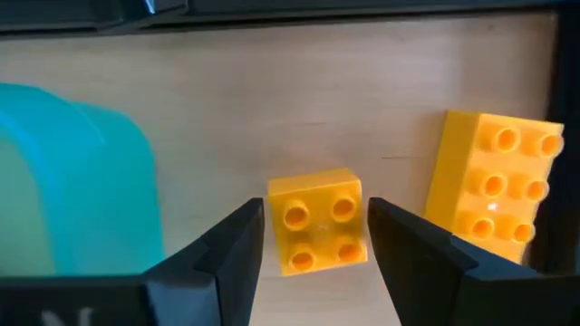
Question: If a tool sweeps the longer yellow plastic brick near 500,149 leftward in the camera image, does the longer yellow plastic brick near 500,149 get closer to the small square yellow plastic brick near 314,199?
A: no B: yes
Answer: B

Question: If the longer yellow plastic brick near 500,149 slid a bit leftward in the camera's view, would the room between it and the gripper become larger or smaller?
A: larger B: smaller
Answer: B

